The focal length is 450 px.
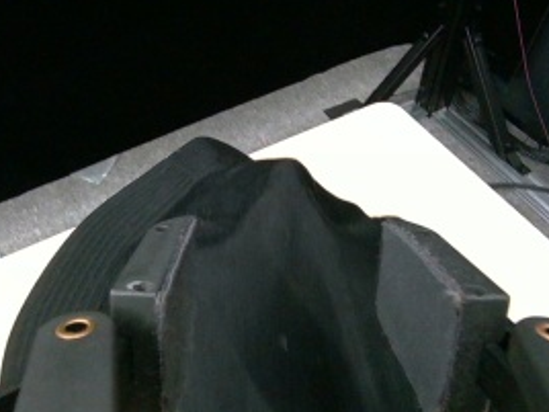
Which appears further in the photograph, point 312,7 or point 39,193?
point 39,193

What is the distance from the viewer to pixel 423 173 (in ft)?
1.600

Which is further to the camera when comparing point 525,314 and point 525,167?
point 525,167

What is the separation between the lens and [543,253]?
418 millimetres

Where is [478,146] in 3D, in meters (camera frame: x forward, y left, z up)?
(1.458, -0.641, 0.187)

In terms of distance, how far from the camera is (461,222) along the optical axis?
44.3cm

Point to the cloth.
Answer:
(271,279)

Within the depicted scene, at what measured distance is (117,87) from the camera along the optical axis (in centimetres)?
109.4

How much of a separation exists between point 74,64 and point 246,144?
0.673m

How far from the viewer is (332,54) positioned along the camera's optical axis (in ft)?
4.702

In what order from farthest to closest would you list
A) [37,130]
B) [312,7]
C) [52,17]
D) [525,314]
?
1. [312,7]
2. [37,130]
3. [52,17]
4. [525,314]

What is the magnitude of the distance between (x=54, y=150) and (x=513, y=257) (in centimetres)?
106.6

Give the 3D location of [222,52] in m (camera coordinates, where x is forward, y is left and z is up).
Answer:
(1.196, 0.142, 0.412)

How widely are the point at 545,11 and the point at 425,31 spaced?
357mm

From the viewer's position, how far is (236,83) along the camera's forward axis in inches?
51.09

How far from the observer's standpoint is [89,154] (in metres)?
1.184

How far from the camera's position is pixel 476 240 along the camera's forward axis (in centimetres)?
42.9

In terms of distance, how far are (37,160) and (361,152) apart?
0.923m
